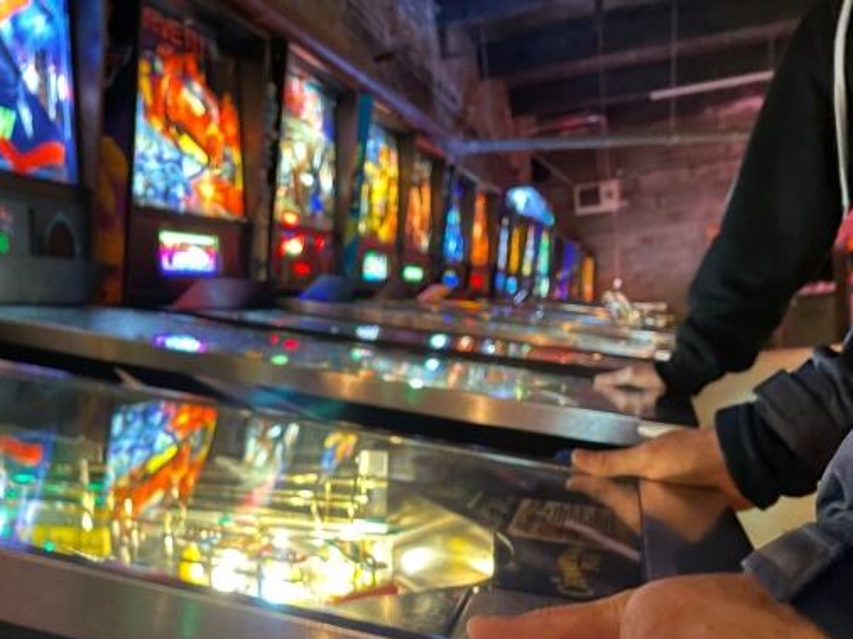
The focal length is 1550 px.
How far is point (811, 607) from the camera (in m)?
0.95
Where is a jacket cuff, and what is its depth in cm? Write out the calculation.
Pixel: (801, 416)
Opposite edges: (776, 374), (830, 462)
Span in pixels = √((830 − 776)² + (462 − 374)²) = 103 px
Actual span ≈ 10.0 cm
Distance = focal length × actual span / span in pixels = 1550 × 10.0 / 103 = 150.5 cm
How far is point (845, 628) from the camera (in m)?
0.94
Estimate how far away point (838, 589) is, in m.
0.94
